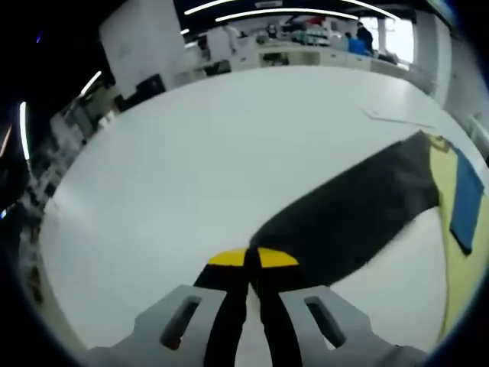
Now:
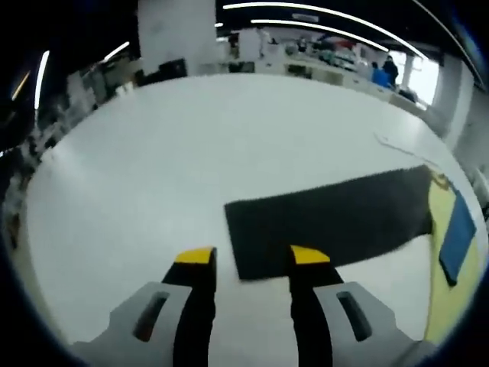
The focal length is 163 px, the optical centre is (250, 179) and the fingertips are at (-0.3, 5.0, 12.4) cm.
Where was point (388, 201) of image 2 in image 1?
[392, 180]
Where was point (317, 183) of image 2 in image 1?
[321, 178]
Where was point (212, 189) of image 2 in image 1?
[216, 201]
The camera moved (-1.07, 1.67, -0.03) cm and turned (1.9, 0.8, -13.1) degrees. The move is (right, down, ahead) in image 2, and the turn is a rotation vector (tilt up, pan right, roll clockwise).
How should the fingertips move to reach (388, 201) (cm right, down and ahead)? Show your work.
In image 1: (392, 180)
Lens distortion: too large to triangulate
Depth by eye ~ 16.4 cm
Right of the camera ~ 19.2 cm
Down from the camera ~ 3.0 cm
From the fingertips = (right, down, depth) - fingertips = (19.2, 3.0, 16.4) - (-0.3, 5.0, 12.4) = (19.5, -2.0, 4.0) cm
If I closed now, would that point be between the fingertips? no
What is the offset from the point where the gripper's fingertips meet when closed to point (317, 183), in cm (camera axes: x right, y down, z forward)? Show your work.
In image 1: (321, 178)
Lens distortion: too large to triangulate
Depth by eye ~ 20.0 cm
Right of the camera ~ 8.7 cm
Down from the camera ~ 0.4 cm
From the fingertips = (right, down, depth) - fingertips = (8.7, 0.4, 20.0) - (-0.3, 5.0, 12.4) = (9.0, -4.6, 7.6) cm
If I closed now, would that point be between the fingertips? no
